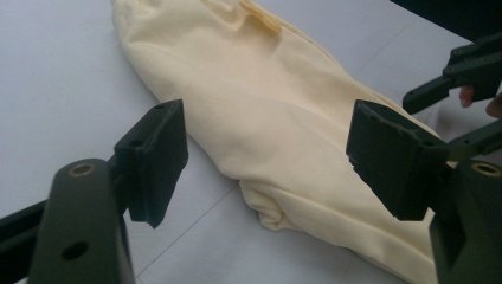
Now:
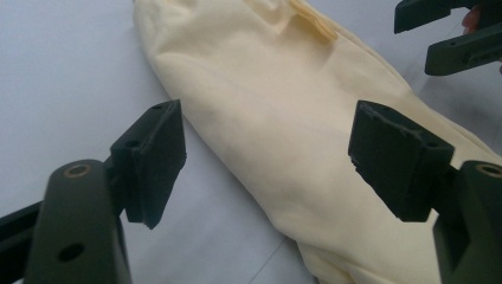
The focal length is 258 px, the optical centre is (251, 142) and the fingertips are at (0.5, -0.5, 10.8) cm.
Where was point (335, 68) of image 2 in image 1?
[282, 55]
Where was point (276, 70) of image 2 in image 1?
[231, 57]
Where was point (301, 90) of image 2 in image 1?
[252, 72]
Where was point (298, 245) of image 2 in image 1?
[240, 185]
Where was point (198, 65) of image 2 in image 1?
[163, 52]
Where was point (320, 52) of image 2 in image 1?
[269, 43]
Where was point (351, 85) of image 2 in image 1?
[294, 68]
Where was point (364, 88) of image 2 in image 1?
[304, 69]
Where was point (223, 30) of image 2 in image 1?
[184, 25]
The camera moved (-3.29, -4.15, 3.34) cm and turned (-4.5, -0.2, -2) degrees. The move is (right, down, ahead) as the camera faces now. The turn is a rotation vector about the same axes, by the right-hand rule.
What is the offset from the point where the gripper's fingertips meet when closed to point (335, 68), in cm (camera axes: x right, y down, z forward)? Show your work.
In image 1: (282, 55)
Lens distortion: small
Without the rotation = (282, 55) rotated by (4.5, 0.2, 2) degrees = (287, 33)
Disparity in x = 287 - 335 = -48 px
Pixels from centre = 287 - 251 = 36 px
Depth = (focal length * move right - pixels from centre * move ahead) / disparity = (258 * (-3.29) - 36 * 3.34) / (-48) = (-848.82 - 120.24) / (-48) = -969.06 / (-48) = 20.2 cm
Right of the camera: about 6.7 cm
Down from the camera: about -5.9 cm
Offset = (right, down, depth) - fingertips = (6.7, -5.9, 20.2) - (0.5, -0.5, 10.8) = (6.2, -5.4, 9.4) cm
Between the fingers? no
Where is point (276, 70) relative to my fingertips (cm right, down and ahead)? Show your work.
In image 1: (231, 57)
Lens distortion: small
Without the rotation = (231, 57) rotated by (4.5, 0.2, 2) degrees = (235, 33)
Disparity in x = 235 - 276 = -41 px
Pixels from centre = 235 - 251 = -16 px
Depth = (focal length * move right - pixels from centre * move ahead) / disparity = (258 * (-3.29) - (-16) * 3.34) / (-41) = (-848.82 - (-53.44)) / (-41) = -795.38 / (-41) = 19.4 cm
Right of the camera = (x - centre x) * depth / focal length = (276 - 251) * 19.4 / 258 = 1.9 cm
Down from the camera = (y - centre y) * depth / focal length = (70 - 142) * 19.4 / 258 = -5.4 cm
Offset = (right, down, depth) - fingertips = (1.9, -5.4, 19.4) - (0.5, -0.5, 10.8) = (1.4, -4.9, 8.6) cm
Between the fingers? no
